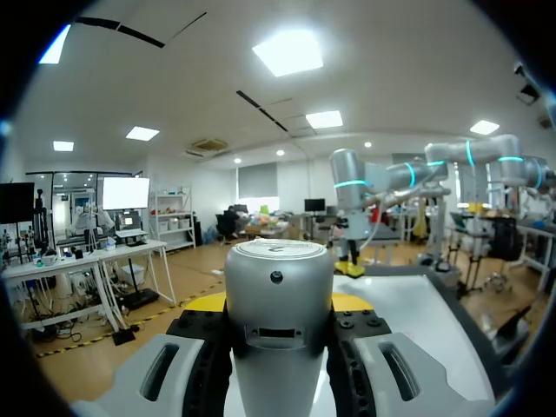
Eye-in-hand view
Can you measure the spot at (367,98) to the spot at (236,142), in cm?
306.3

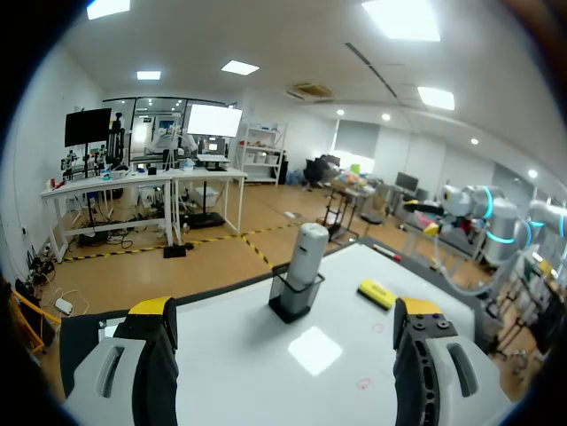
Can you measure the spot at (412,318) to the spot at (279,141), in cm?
549.0

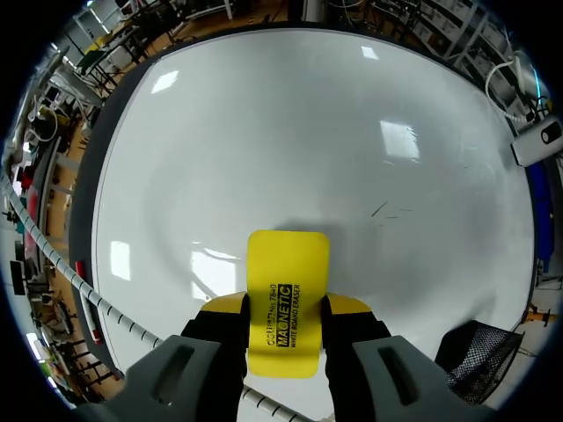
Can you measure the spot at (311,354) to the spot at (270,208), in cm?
11.0

